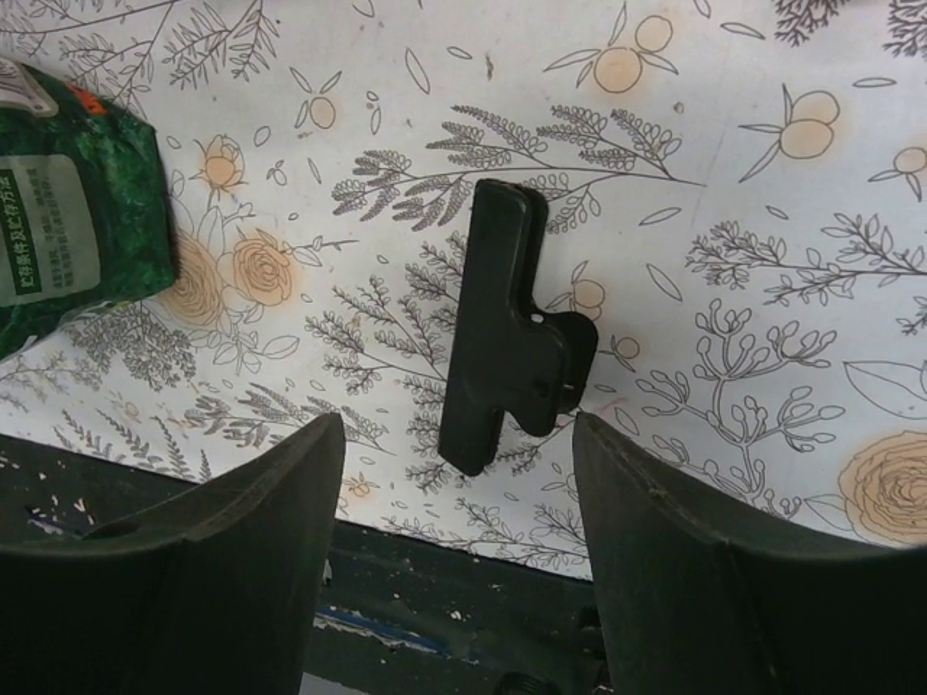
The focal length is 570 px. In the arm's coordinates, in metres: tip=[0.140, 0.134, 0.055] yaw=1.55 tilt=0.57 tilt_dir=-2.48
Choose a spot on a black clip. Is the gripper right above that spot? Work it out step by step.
Black clip: pixel (507, 326)
Spot straight below the gripper: (499, 374)
Gap right in the picture ≈ 0.002 m
Gap up in the picture ≈ 0.016 m
Picture right, in the arm's axes = (cos(yaw), sin(yaw)) = (cos(1.55), sin(1.55)) = (0.021, 1.000)
Picture up, in the arm's axes = (-sin(yaw), cos(yaw)) = (-1.000, 0.021)
Move = gap right × picture right + gap up × picture up = 0.002 × (0.021, 1.000) + 0.016 × (-1.000, 0.021) = (-0.016, 0.002) m
Target = tip + move = (0.140, 0.134) + (-0.016, 0.002) = (0.124, 0.136) m
Distance to move = √((-0.016)² + 0.002²) = 0.016 m
Lined up (within 0.02 m)? 0.016 < 0.02, so yes
